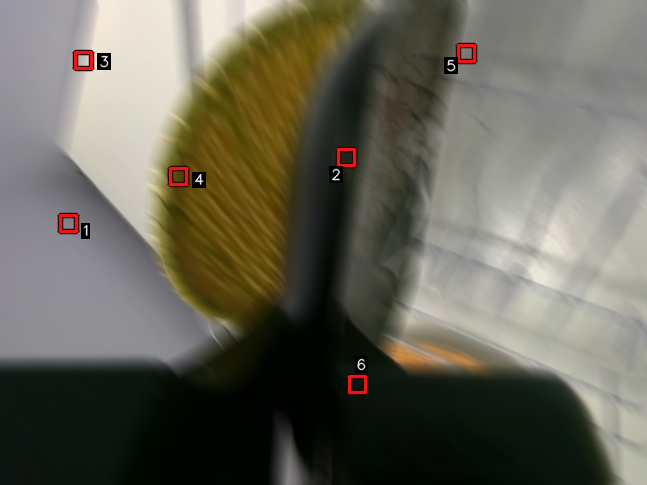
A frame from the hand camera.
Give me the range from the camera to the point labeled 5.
22.9 centimeters
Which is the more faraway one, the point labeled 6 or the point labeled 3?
the point labeled 3
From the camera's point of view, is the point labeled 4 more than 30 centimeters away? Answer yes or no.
no
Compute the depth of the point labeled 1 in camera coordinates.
50.1 centimeters
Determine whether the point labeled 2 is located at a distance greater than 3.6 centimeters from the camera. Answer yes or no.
yes
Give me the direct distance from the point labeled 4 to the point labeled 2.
9.6 centimeters
